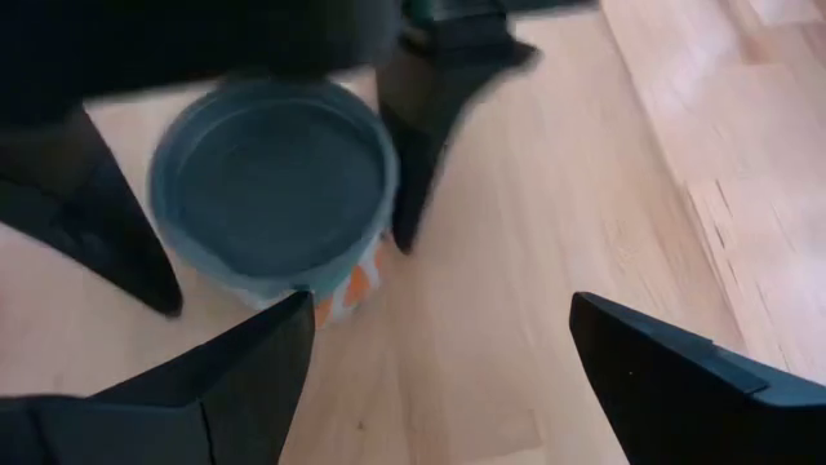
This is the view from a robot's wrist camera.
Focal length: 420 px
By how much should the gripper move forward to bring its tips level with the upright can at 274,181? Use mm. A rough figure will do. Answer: Approximately 18 mm.
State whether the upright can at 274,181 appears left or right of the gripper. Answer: Left, no doubt.
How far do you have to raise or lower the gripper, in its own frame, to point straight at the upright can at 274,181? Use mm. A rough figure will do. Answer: Around 29 mm up, I think.
